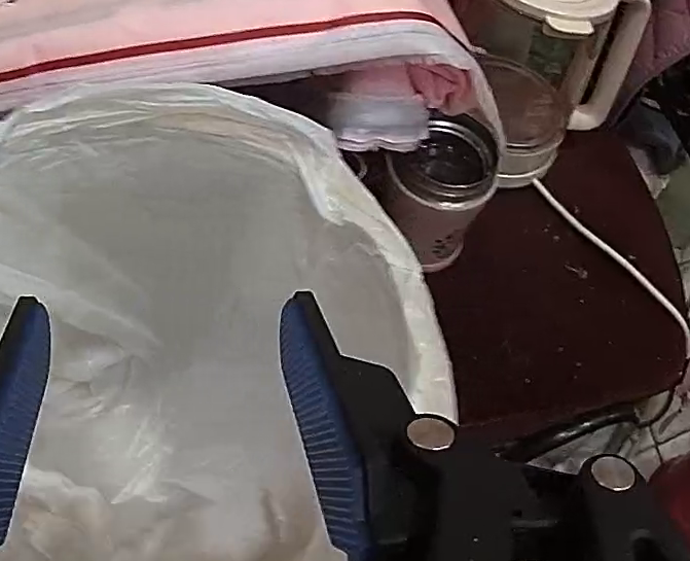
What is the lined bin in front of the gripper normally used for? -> Holding rubbish.
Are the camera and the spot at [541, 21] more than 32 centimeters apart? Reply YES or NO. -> YES.
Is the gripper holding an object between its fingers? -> No, nothing is between them.
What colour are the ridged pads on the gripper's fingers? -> The ridged pads are blue.
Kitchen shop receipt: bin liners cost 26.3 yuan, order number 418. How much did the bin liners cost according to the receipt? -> The bin liners cost 26.3 yuan.
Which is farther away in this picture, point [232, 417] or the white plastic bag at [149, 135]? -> point [232, 417]
